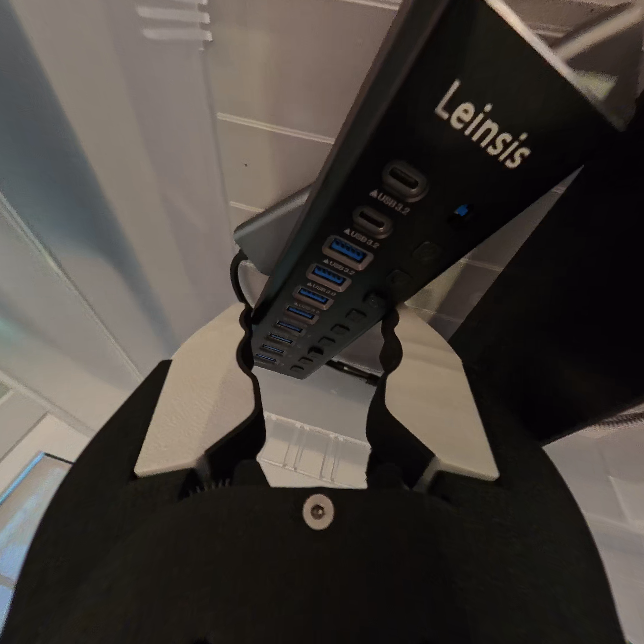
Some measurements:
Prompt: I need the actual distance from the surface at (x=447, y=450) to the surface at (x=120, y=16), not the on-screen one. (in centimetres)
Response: 16.8 centimetres

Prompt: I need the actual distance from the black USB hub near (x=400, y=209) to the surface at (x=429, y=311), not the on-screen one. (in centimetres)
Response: 8.2 centimetres

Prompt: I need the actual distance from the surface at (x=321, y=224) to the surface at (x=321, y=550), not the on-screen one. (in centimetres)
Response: 7.9 centimetres

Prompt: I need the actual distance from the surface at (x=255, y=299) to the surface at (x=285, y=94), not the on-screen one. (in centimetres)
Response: 10.9 centimetres

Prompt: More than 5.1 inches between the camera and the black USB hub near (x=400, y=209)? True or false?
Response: False

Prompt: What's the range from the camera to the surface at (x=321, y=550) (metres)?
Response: 0.045 metres

